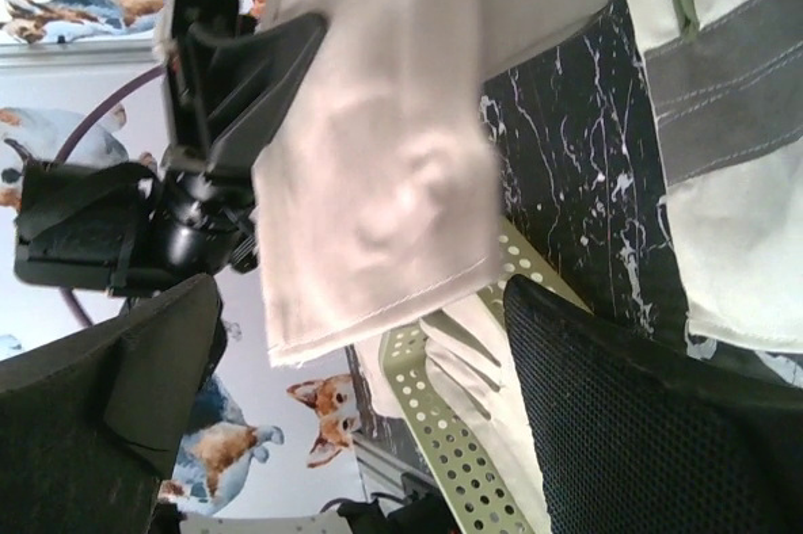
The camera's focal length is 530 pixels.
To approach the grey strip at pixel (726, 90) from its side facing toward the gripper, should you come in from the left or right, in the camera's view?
left

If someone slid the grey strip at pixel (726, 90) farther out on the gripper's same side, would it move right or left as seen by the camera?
right

